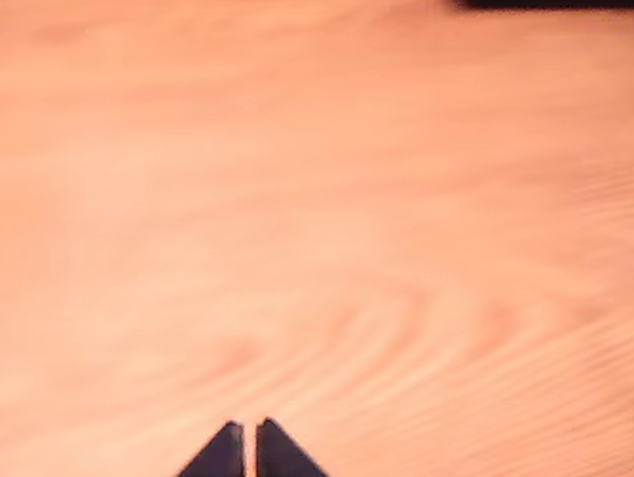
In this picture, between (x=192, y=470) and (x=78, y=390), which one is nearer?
(x=192, y=470)

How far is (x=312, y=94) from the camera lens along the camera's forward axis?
1.188ft

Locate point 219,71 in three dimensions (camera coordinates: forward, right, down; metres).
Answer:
(0.363, -0.041, -0.071)

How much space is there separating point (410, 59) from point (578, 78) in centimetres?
7.3

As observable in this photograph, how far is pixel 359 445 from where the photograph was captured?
263 millimetres

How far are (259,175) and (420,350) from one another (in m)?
0.092

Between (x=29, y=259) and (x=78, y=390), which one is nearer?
(x=78, y=390)

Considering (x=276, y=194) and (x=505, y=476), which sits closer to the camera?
(x=505, y=476)

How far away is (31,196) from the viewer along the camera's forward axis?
0.304 metres

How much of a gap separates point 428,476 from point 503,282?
3.27 inches

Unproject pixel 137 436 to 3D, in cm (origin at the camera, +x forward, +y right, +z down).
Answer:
(25.2, -5.4, 5.9)

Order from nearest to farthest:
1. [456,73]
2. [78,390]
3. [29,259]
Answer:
1. [78,390]
2. [29,259]
3. [456,73]

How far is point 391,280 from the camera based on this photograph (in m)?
0.305

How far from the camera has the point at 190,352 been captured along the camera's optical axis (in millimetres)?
274

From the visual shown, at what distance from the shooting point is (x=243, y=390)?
0.268 m

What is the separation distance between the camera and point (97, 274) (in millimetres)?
287

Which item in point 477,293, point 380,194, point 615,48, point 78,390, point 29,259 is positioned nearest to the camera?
point 78,390

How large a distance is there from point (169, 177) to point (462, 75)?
14.2 cm

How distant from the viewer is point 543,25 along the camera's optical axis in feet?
1.359

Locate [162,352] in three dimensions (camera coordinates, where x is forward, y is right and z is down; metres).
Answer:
(0.272, -0.050, 0.037)

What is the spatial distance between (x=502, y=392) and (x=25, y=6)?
0.844 feet

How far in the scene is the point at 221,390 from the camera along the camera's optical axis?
0.875 feet

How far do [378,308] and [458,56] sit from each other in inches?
5.80
